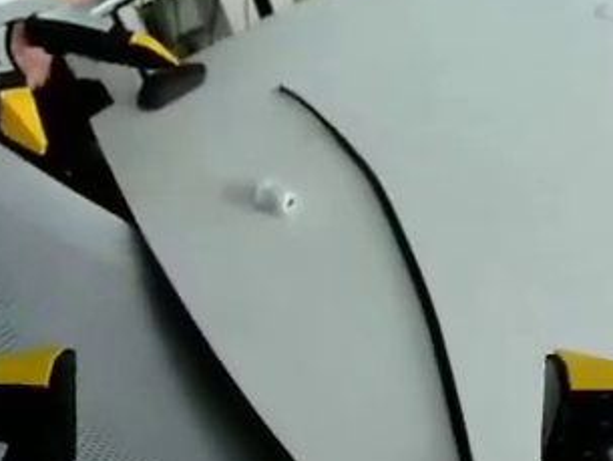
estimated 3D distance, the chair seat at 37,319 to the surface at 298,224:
19.2cm
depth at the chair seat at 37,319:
21.3cm
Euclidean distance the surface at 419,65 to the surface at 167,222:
30.1cm
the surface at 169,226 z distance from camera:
34.6cm
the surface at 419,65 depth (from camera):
41.9cm
